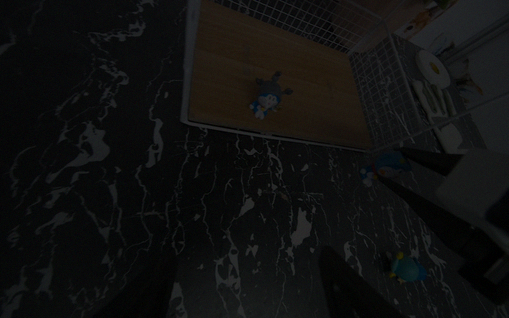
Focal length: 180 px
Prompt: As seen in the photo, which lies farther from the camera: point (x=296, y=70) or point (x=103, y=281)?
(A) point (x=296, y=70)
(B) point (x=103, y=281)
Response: A

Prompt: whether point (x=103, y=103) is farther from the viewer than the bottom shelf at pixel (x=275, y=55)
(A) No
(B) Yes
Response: A

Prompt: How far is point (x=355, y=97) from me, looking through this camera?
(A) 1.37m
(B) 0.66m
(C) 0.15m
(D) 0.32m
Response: D

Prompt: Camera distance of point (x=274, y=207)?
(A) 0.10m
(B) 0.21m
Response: B

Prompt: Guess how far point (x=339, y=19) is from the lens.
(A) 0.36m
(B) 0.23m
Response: A

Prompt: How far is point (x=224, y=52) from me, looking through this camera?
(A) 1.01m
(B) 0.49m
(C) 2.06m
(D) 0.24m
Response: D

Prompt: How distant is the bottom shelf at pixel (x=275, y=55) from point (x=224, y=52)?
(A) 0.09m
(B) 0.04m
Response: A

